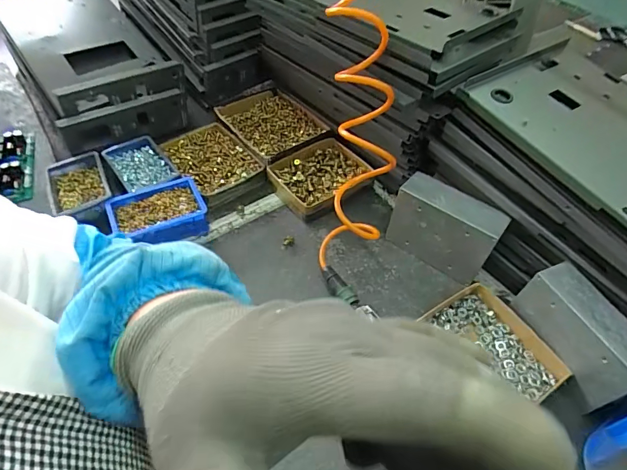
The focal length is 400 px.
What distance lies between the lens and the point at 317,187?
0.760m

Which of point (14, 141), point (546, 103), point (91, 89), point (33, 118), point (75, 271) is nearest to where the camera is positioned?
point (75, 271)

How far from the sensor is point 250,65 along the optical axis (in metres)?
0.861

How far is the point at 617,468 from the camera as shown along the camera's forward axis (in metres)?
0.153

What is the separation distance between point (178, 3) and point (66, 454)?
36.22 inches

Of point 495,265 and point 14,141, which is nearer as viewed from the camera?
point 495,265

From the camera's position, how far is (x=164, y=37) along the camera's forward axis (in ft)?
3.169

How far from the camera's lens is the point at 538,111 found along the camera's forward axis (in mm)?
541

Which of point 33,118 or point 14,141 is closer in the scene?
point 14,141

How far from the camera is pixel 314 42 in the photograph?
0.664m

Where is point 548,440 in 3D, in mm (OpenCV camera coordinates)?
(65, 57, 110)

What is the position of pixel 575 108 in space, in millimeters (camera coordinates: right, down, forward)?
(371, -179, 560)

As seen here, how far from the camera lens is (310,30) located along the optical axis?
2.120 ft

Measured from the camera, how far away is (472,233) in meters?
0.582

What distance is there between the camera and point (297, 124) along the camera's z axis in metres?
0.850

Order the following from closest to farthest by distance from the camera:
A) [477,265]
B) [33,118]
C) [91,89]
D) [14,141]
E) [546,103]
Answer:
[546,103] → [477,265] → [91,89] → [14,141] → [33,118]

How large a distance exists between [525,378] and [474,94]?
15.86 inches

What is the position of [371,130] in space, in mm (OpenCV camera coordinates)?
(99, -179, 678)

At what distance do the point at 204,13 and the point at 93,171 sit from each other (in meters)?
0.409

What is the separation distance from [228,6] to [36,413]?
841mm

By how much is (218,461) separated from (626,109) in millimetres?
695

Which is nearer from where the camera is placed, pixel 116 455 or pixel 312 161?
pixel 116 455

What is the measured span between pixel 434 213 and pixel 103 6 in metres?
1.013
